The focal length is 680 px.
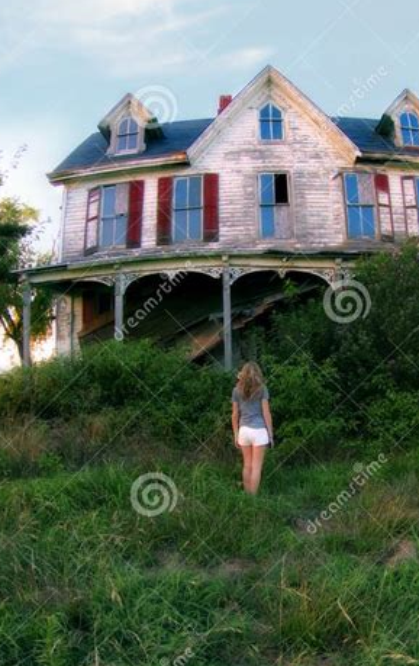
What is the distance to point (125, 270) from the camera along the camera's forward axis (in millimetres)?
18044

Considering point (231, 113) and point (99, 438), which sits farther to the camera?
point (231, 113)

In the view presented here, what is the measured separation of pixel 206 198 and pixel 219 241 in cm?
138

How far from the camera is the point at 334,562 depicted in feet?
18.3

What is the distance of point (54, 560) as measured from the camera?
5713 mm

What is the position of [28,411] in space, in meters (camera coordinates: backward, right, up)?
(-12.29, -3.24, -1.42)

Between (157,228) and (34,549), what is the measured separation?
46.8 feet

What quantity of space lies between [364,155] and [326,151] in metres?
1.06

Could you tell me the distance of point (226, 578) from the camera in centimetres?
553

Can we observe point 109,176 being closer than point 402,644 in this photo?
No

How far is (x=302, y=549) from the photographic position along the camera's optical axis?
6144 millimetres

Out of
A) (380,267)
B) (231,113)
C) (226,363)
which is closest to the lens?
(380,267)

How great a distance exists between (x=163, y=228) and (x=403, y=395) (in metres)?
10.3

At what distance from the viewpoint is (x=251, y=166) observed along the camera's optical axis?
765 inches

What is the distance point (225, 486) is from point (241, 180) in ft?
42.4

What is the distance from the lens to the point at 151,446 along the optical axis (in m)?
9.83

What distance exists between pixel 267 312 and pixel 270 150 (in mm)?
4728

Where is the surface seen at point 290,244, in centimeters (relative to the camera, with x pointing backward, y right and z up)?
(-1828, 217, 232)

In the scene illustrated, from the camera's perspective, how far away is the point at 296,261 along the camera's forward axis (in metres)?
17.5

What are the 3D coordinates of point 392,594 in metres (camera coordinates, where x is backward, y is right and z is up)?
(-5.02, 1.42, -2.03)

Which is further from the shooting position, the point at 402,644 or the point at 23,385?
the point at 23,385

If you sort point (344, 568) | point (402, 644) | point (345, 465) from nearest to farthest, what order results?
1. point (402, 644)
2. point (344, 568)
3. point (345, 465)

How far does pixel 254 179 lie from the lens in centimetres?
1928
